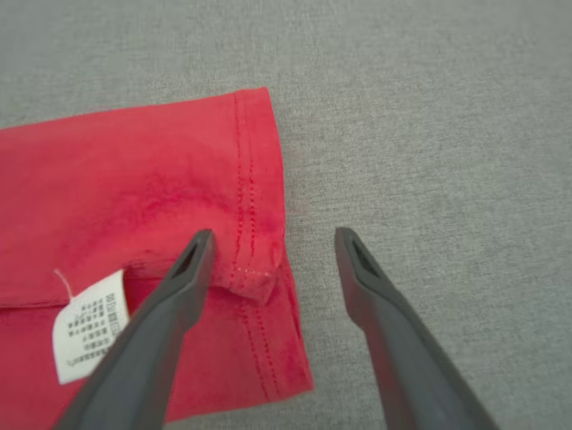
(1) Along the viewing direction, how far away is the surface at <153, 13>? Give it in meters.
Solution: about 0.198m
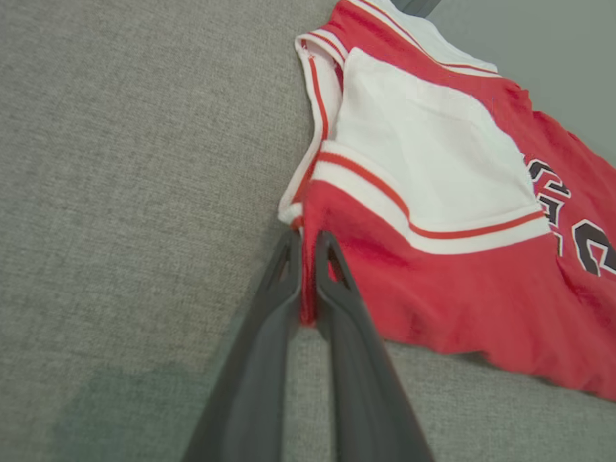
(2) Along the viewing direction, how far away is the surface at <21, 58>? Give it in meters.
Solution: about 0.117m
